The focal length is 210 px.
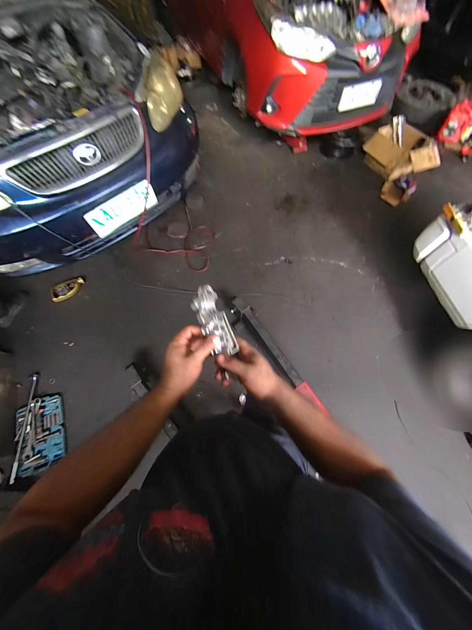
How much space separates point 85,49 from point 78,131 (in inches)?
41.04

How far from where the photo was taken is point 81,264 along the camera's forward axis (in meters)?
1.767

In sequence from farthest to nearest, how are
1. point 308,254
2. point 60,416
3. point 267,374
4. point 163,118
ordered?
point 308,254 > point 60,416 > point 163,118 > point 267,374

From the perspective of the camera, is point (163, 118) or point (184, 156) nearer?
point (163, 118)

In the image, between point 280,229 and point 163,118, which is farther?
point 280,229

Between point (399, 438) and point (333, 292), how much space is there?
3.681 ft

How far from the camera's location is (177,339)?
0.387 metres

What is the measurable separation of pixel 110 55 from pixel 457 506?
138.29 inches

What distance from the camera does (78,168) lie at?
1043 millimetres

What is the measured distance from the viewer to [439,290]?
1274mm

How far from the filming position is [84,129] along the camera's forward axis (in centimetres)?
99.1

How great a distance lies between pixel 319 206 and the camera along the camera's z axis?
7.948ft

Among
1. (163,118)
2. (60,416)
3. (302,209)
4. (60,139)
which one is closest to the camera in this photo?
(60,139)

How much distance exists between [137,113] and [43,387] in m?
1.877

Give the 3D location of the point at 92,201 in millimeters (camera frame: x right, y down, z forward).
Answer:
(-796, -627, 1173)

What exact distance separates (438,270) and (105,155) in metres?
1.939

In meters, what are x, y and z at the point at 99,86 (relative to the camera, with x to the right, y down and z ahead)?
(-0.985, -1.647, 1.533)

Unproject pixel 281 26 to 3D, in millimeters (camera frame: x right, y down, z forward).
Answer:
(374, -2369, 1744)

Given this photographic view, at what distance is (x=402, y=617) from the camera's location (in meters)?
0.138

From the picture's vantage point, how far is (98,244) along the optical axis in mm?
1340

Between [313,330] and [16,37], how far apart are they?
2.598m

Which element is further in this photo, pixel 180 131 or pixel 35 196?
pixel 180 131

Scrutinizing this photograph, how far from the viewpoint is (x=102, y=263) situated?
1.845 m
